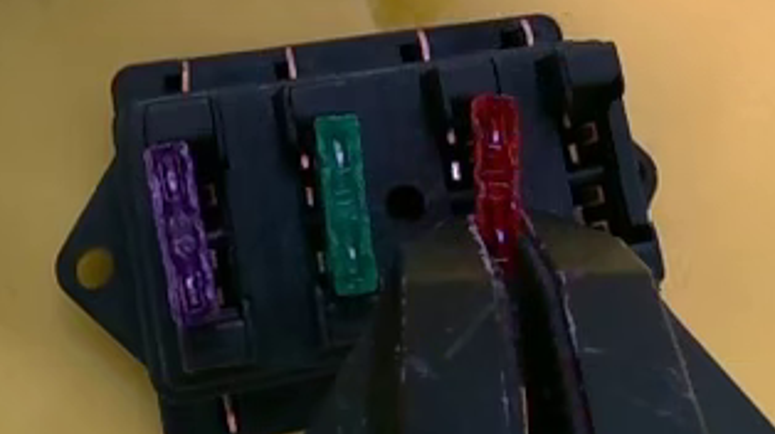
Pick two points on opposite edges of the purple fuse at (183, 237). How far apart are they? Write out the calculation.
True size ~ 2.3 cm
Edges: (167, 145), (200, 324)
Size in the image = sqrt((200 - 167)**2 + (324 - 145)**2) = 182 px
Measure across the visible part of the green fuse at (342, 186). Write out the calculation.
True size ~ 2.4 cm
Edges: (335, 114), (353, 298)
Size in the image = sqrt((353 - 335)**2 + (298 - 114)**2) = 185 px
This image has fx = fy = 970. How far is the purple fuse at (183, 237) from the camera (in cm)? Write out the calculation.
Distance = focal length * true size / size in the image = 970 * 2.3 / 182 = 12.3 cm
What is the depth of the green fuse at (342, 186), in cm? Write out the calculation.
Distance = focal length * true size / size in the image = 970 * 2.4 / 185 = 12.6 cm
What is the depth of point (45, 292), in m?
0.13
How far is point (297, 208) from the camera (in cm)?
12.6
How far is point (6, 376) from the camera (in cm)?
12.5
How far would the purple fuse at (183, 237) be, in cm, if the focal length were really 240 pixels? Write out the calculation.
Distance = focal length * true size / size in the image = 240 * 2.3 / 182 = 3.0 cm
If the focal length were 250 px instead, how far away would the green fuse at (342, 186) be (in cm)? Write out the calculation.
Distance = focal length * true size / size in the image = 250 * 2.4 / 185 = 3.2 cm
